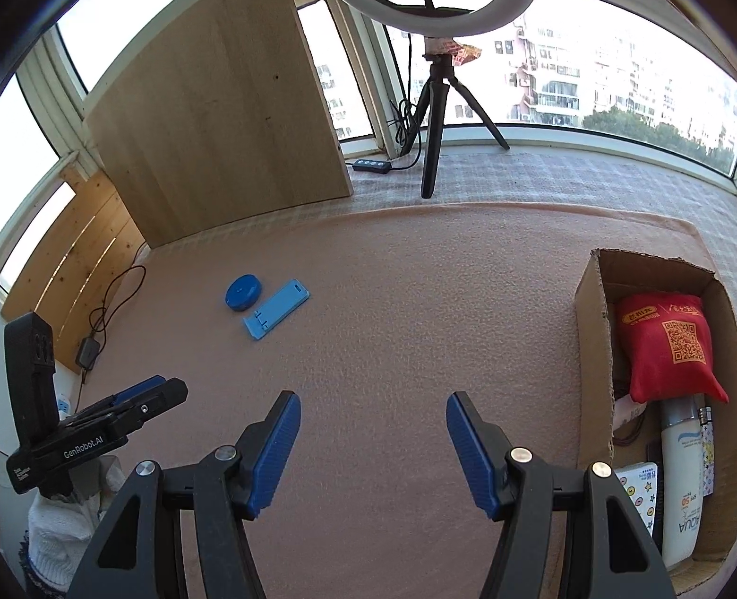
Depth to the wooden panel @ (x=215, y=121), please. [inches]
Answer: 14 inches
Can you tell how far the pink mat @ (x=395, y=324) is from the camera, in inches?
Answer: 10 inches
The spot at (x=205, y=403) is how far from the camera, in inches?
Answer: 11 inches
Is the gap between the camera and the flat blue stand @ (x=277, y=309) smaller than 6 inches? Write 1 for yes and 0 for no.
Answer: 0
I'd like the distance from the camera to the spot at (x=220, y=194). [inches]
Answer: 18 inches
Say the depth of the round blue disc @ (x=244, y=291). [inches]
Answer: 13 inches
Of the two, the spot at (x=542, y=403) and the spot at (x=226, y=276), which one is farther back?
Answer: the spot at (x=226, y=276)
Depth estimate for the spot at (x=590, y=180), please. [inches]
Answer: 12 inches
